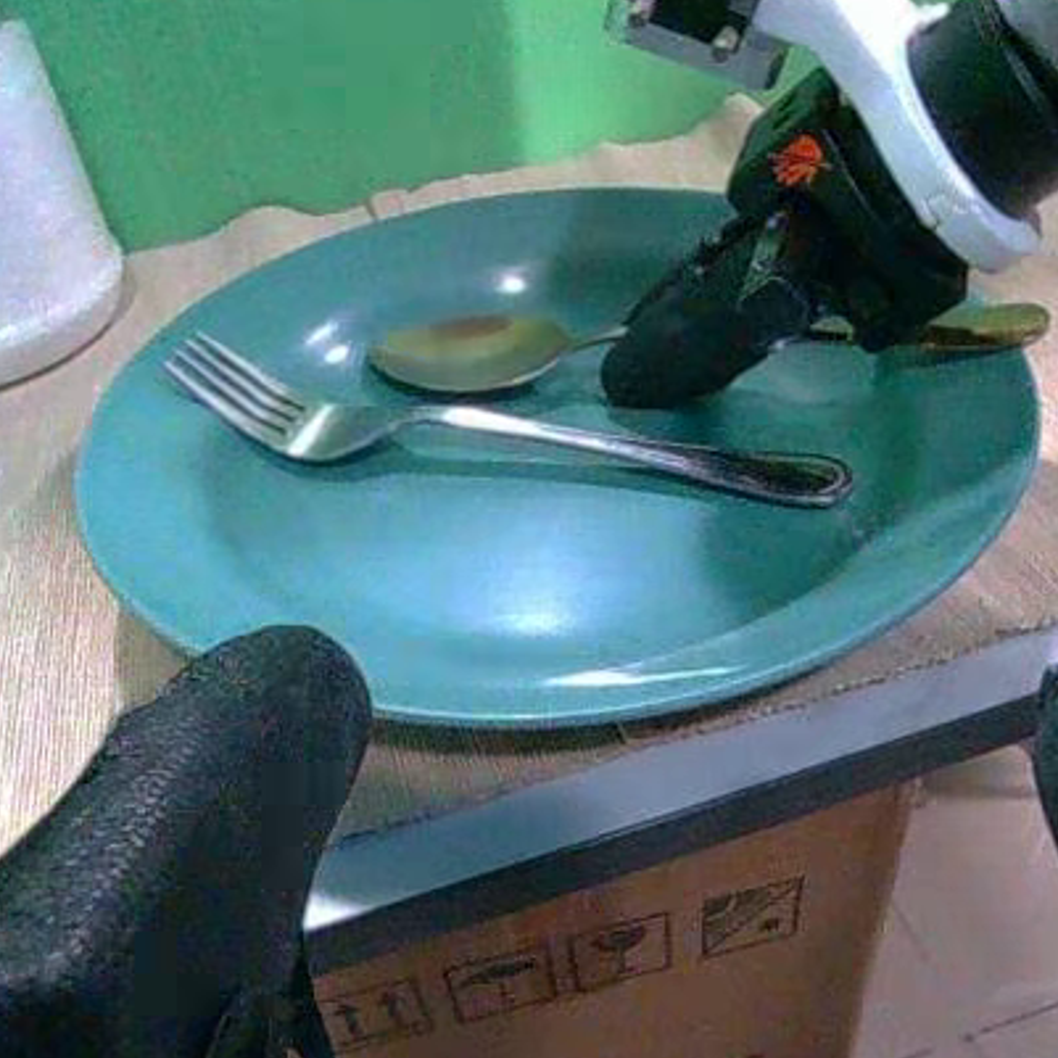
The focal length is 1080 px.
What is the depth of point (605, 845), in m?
0.201
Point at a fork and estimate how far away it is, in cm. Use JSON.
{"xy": [320, 434], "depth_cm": 28.6}
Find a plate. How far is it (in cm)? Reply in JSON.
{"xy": [502, 581], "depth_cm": 25.5}
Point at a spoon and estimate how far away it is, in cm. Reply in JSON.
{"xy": [473, 354], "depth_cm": 30.9}
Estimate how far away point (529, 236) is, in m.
0.337
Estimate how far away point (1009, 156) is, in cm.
21.3
